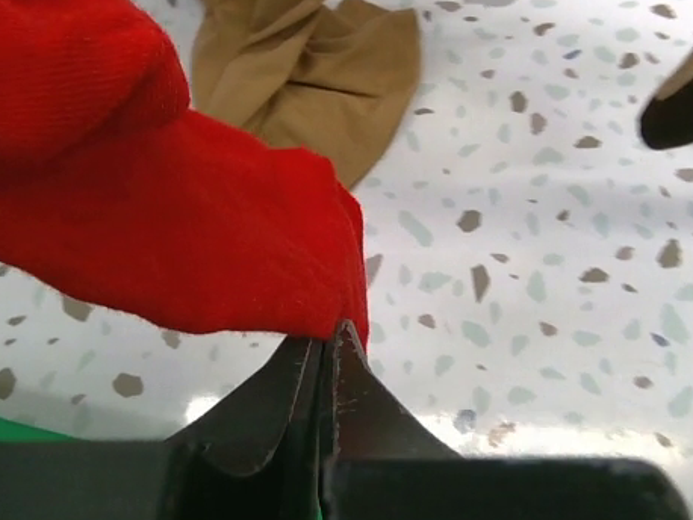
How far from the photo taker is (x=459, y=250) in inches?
15.82

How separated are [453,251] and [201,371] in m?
0.18

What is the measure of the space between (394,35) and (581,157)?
6.67 inches

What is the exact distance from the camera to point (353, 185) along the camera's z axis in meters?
0.42

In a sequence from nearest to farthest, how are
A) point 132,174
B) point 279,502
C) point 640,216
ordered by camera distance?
point 279,502, point 132,174, point 640,216

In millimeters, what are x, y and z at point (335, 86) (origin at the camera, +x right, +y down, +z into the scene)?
(-8, -130, 435)

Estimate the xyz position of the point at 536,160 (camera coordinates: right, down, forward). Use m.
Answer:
(0.140, -0.073, 0.429)

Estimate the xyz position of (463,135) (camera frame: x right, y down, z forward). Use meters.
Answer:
(0.088, -0.094, 0.436)

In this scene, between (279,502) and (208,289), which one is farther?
(208,289)

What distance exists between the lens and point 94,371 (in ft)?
1.21

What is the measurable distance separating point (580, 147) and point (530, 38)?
0.355 ft

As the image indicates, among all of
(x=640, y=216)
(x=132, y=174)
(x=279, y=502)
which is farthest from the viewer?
(x=640, y=216)

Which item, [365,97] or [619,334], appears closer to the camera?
[619,334]

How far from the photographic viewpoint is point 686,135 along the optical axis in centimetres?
30.0

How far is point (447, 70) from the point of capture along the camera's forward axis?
459 mm

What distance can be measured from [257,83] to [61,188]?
0.34 meters

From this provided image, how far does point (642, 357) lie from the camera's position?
37.5 centimetres

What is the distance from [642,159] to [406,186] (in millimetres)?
180

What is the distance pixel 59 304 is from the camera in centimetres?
38.5

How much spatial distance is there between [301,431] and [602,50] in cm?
48.5

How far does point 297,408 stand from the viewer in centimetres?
9.0

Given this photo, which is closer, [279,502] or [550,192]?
[279,502]

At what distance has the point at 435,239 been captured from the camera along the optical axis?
1.328ft
